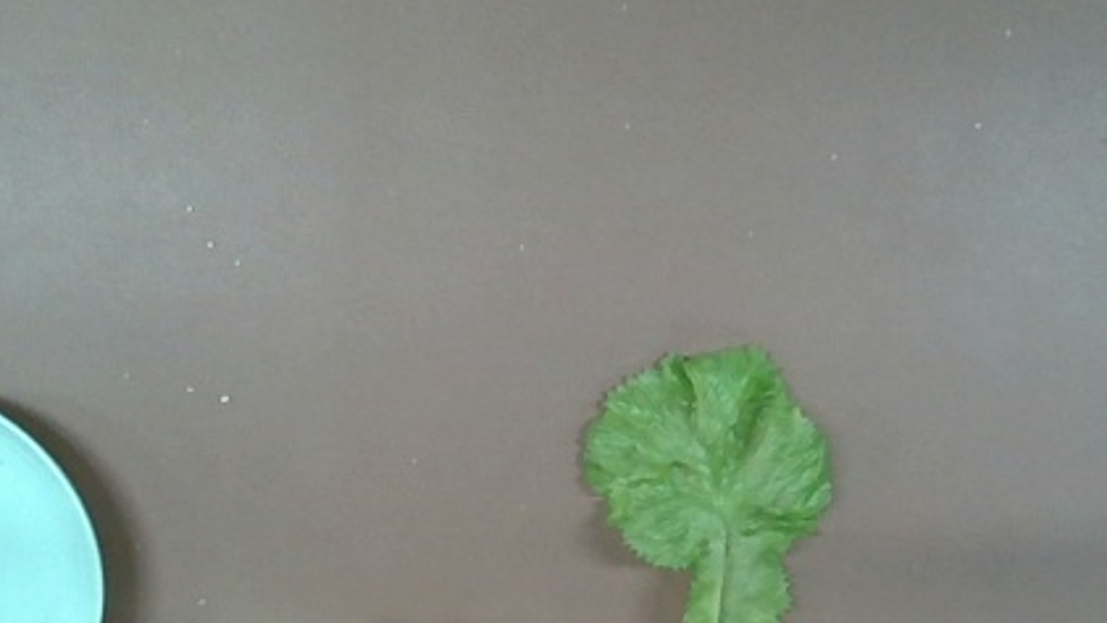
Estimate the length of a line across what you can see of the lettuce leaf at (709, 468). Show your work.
Actual size ≈ 14.3 cm
Edge pixels: (656, 365), (784, 612)
Size in the image = sqrt((784 - 656)^2 + (612 - 365)^2) = 278 px
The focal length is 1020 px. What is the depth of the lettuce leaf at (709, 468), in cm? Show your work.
Distance from the camera = focal length * actual size / size in the image = 1020 * 14.3 / 278 = 52.5 cm
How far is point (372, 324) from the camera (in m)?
0.51
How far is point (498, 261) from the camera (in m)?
0.51
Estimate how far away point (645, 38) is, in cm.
49.4
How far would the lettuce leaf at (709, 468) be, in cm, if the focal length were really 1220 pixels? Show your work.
Distance from the camera = focal length * actual size / size in the image = 1220 * 14.3 / 278 = 62.8 cm
